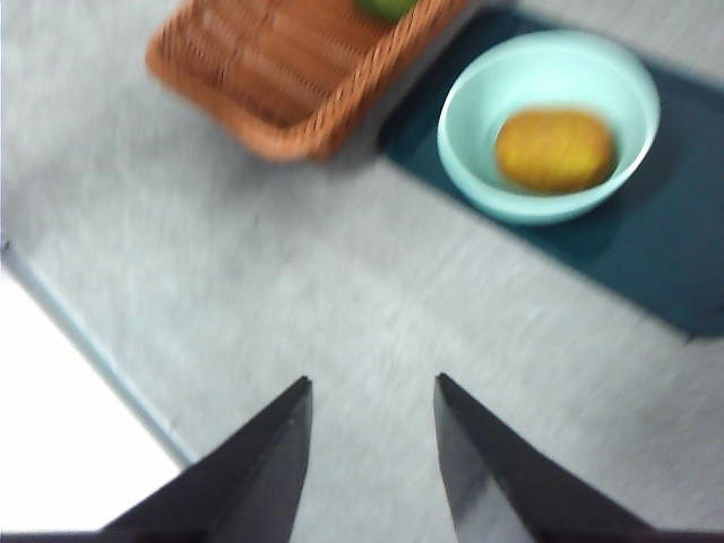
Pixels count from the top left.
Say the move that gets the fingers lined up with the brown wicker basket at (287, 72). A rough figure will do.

Approximately 7 cm left and 7 cm up.

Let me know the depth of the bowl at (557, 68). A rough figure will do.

Close to 33 cm.

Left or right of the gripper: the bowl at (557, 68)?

Right!

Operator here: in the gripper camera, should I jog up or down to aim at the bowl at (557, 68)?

Up, in the image.

